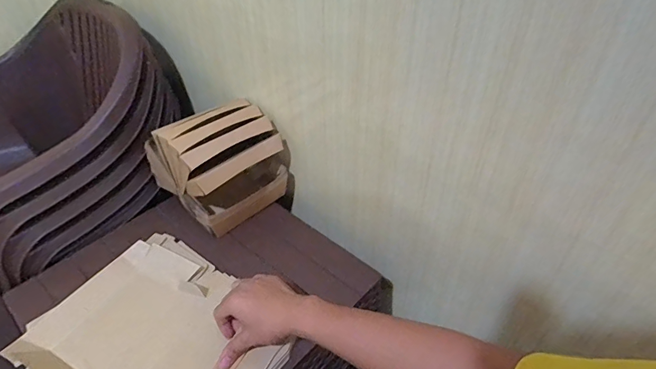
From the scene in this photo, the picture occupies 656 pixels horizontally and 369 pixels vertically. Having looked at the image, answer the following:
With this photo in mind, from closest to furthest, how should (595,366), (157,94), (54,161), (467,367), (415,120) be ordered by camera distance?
(595,366) < (467,367) < (415,120) < (54,161) < (157,94)

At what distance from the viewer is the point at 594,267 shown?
484 millimetres

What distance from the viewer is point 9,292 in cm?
66.5

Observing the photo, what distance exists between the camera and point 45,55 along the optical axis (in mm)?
992

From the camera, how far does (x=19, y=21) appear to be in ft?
3.587

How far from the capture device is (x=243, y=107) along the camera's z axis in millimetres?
759

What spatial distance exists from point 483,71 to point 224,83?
541mm

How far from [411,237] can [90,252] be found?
0.576m

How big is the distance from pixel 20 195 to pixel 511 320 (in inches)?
32.43

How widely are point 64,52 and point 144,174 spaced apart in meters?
0.454

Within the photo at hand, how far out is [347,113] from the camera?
2.085 ft

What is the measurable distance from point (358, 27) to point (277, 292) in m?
0.367

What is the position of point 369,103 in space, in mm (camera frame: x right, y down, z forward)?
(61, -118, 593)

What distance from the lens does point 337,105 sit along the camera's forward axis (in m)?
0.643

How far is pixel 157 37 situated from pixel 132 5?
0.296 ft

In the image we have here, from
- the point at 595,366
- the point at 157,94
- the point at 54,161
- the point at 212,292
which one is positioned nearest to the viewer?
the point at 595,366

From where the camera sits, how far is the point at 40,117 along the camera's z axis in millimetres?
1032

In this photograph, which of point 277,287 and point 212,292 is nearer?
point 277,287

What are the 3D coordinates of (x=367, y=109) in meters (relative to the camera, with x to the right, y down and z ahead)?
(0.059, -0.111, 0.600)

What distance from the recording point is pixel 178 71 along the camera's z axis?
3.064 ft

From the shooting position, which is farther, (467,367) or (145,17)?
(145,17)

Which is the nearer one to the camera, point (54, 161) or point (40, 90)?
point (54, 161)

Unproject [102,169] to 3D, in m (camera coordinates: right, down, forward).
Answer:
(-0.418, -0.027, 0.755)
